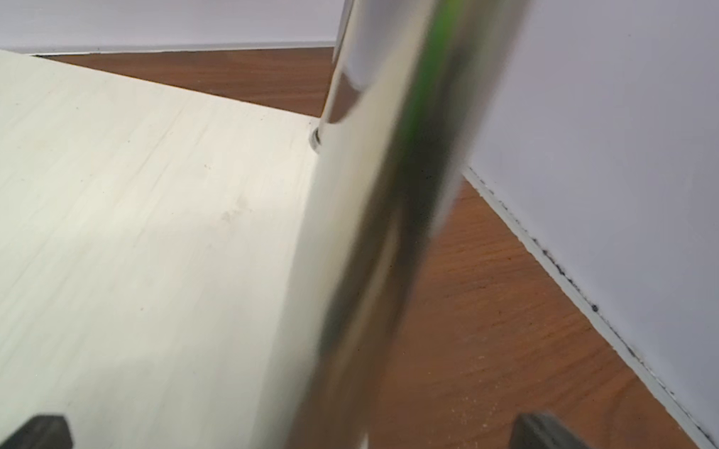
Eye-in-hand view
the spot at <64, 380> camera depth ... 0.135 metres
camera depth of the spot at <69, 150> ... 0.182 metres
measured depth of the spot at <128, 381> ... 0.142 metres
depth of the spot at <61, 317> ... 0.141 metres
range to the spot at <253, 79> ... 0.413 metres
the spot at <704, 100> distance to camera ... 0.299 metres
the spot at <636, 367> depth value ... 0.313 metres
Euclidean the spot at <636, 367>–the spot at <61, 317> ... 0.301 metres
